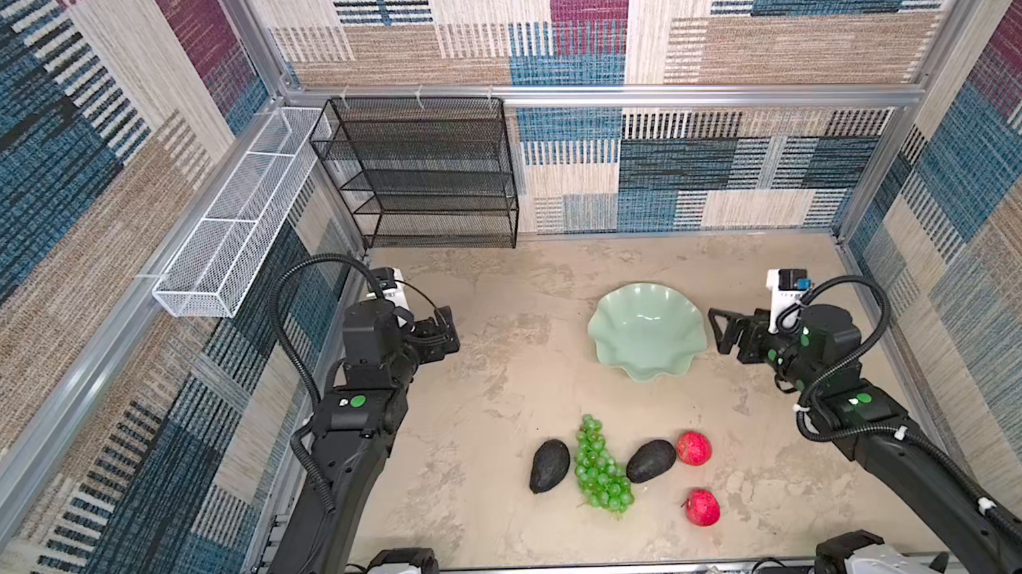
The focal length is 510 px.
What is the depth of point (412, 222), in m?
1.222
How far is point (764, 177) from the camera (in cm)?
116.2
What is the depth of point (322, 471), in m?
0.486
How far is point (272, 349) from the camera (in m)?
0.926
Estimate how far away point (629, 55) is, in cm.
92.8
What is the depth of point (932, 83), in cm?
94.3
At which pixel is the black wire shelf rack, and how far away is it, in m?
(413, 172), 1.125 m
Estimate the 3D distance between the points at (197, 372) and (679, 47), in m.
0.945
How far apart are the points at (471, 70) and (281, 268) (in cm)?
51.9
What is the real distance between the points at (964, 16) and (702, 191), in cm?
54.7
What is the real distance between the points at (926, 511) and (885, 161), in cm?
83.0
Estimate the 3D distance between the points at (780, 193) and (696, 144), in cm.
25.9
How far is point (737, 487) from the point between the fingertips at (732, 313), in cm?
30.0
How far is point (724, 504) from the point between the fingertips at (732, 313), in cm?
31.7
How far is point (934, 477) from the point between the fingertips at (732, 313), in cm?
36.6
